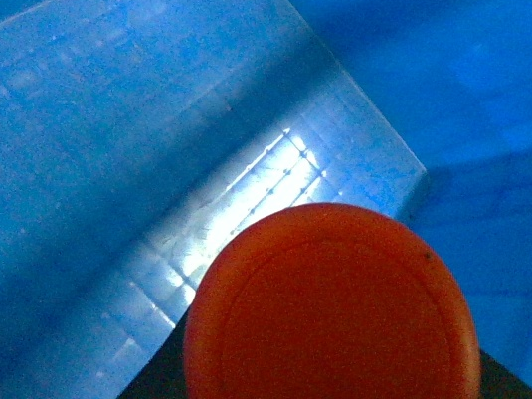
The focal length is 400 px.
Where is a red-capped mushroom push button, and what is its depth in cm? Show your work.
Pixel: (331, 304)
Endpoints: (193, 300), (465, 300)
Apparent span = 465 - 193 = 272 px
Physical span ≈ 4.5 cm
Distance from the camera = focal length × physical span / apparent span = 400 × 4.5 / 272 = 6.6 cm
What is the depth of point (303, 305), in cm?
6.4
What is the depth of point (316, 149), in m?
0.318
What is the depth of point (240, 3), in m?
0.319
